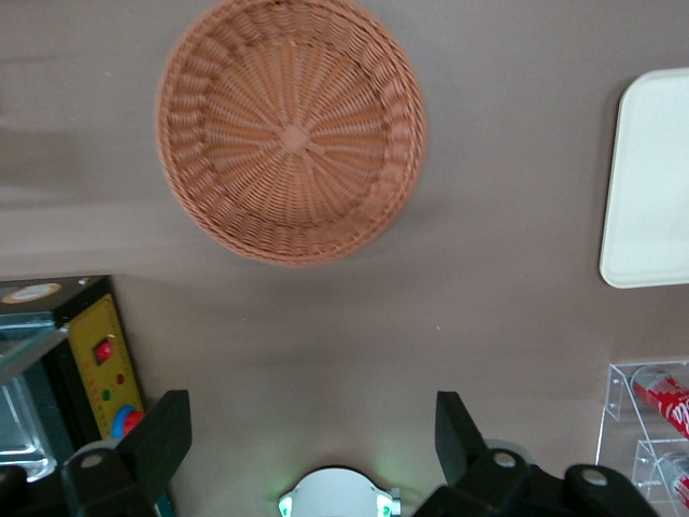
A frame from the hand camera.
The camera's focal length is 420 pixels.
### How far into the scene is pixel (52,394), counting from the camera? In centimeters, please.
About 45.5 centimeters from the camera.

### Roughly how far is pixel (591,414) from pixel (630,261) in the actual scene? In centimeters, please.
Close to 24.8 centimeters.

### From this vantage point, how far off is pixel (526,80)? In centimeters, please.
The depth is 48.0 centimeters.

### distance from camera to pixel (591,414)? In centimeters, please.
63.5 centimeters.

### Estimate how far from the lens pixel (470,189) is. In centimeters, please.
Maybe 52.3 centimeters.

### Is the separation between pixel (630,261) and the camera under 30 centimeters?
No.

